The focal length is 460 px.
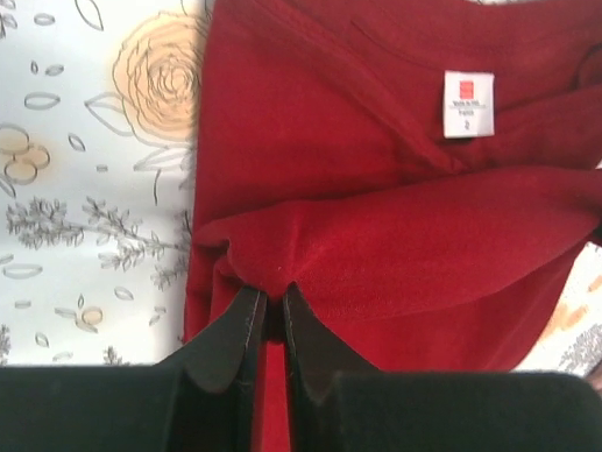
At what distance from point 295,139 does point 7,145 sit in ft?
0.296

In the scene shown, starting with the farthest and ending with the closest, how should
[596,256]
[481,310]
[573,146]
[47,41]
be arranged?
[596,256] > [481,310] > [573,146] > [47,41]

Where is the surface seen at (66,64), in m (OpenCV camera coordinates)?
(-0.064, -0.044, 0.121)

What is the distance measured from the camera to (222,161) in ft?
0.507

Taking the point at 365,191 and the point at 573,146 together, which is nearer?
the point at 365,191

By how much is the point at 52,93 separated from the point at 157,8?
0.123 feet

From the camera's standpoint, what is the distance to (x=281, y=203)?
0.161 meters

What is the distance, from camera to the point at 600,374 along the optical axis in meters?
0.508

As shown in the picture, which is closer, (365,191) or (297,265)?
(297,265)

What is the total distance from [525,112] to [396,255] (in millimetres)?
100

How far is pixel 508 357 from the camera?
0.289 meters

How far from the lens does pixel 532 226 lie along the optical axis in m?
0.208

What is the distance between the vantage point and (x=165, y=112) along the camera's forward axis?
0.141 metres

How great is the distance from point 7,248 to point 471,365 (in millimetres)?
248

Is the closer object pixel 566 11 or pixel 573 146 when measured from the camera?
pixel 566 11

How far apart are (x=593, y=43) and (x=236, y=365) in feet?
0.722

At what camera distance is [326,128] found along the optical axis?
0.168 meters

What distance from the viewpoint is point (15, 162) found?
0.127 meters

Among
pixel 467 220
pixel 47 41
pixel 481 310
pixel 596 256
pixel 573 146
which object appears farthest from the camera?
pixel 596 256

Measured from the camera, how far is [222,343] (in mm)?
89

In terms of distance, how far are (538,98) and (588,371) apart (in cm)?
42.0

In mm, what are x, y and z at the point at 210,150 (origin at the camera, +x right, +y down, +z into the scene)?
(-30, -25, 152)

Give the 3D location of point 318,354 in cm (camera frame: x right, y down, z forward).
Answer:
(0.3, 2.4, 8.4)
